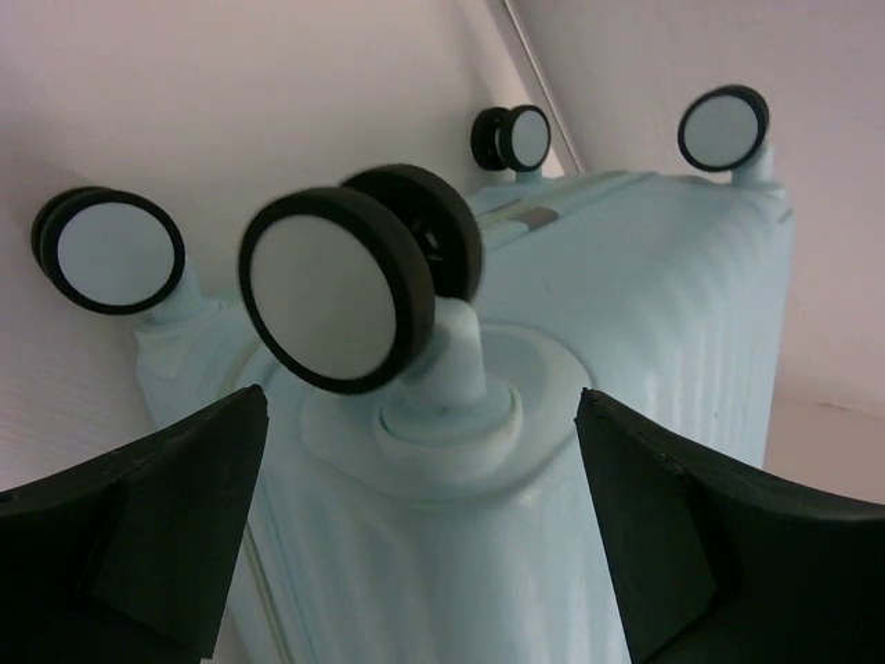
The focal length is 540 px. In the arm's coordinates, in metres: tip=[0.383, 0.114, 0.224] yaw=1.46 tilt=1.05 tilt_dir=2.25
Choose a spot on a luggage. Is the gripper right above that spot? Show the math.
Luggage: at (665, 306)
Spot straight below the gripper: (411, 397)
Gap right in the image: about 0.138 m
Gap up in the image: about 0.009 m
Image right, in the arm's axes = (cos(yaw), sin(yaw)) = (cos(1.46), sin(1.46)) = (0.111, 0.994)
Image up, in the arm's axes = (-sin(yaw), cos(yaw)) = (-0.994, 0.111)
Move = gap right * image right + gap up * image up = 0.138 * (0.111, 0.994) + 0.009 * (-0.994, 0.111) = (0.006, 0.138) m
Target = tip + move = (0.383, 0.114) + (0.006, 0.138) = (0.389, 0.252) m
Distance to move = sqrt(0.006^2 + 0.138^2) = 0.138 m
Lined up (within 0.02 m)? 0.138 >= 0.02, so no
